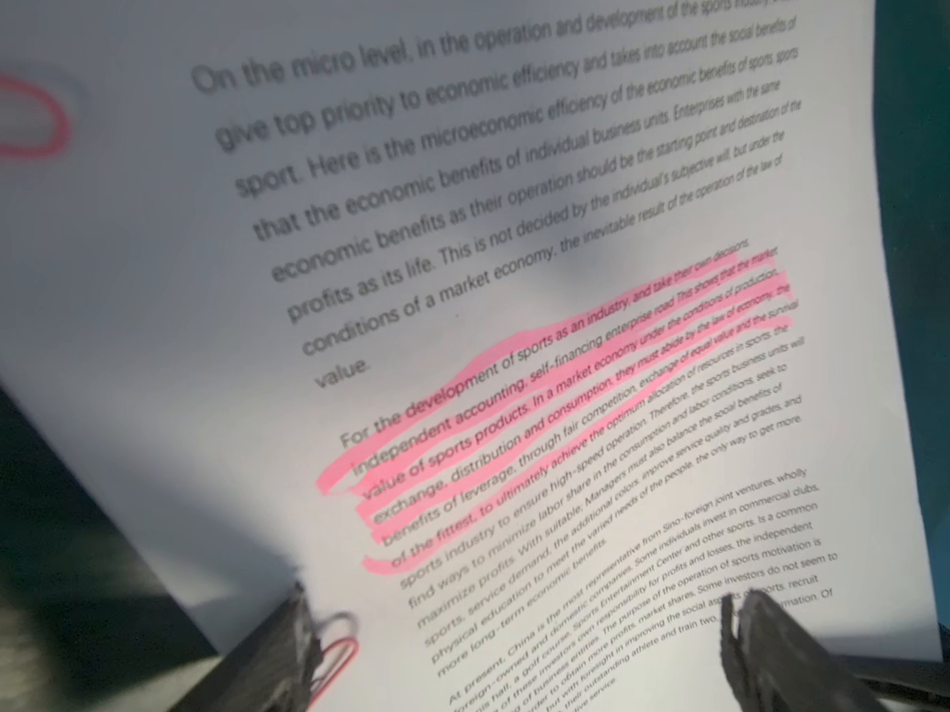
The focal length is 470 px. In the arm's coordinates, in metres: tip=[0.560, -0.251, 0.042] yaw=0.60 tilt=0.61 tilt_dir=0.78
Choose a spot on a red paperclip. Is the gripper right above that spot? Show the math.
Red paperclip: pixel (48, 146)
Spot straight below the gripper: (465, 528)
Gap right in the picture: about -0.052 m
Gap up in the picture: about 0.082 m
Picture right, in the arm's axes = (cos(yaw), sin(yaw)) = (cos(0.60), sin(0.60)) = (0.825, 0.565)
Picture up, in the arm's axes = (-sin(yaw), cos(yaw)) = (-0.565, 0.825)
Move = gap right * picture right + gap up * picture up = -0.052 * (0.825, 0.565) + 0.082 * (-0.565, 0.825) = (-0.089, 0.038) m
Goal = tip + move = (0.560, -0.251) + (-0.089, 0.038) = (0.471, -0.213) m
Distance to move = sqrt((-0.089)^2 + 0.038^2) = 0.097 m
Lined up (within 0.02 m)? 0.097 >= 0.02, so no
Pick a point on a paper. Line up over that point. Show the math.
Paper: pixel (422, 290)
Spot straight below the gripper: (465, 528)
Gap right in the picture: about -0.007 m
Gap up in the picture: about 0.057 m
Picture right, in the arm's axes = (cos(yaw), sin(yaw)) = (cos(0.60), sin(0.60)) = (0.825, 0.565)
Picture up, in the arm's axes = (-sin(yaw), cos(yaw)) = (-0.565, 0.825)
Move = gap right * picture right + gap up * picture up = -0.007 * (0.825, 0.565) + 0.057 * (-0.565, 0.825) = (-0.038, 0.043) m
Goal = tip + move = (0.560, -0.251) + (-0.038, 0.043) = (0.522, -0.208) m
Distance to move = sqrt((-0.038)^2 + 0.043^2) = 0.057 m
Lined up to begin with (within 0.02 m)? 0.057 >= 0.02, so no
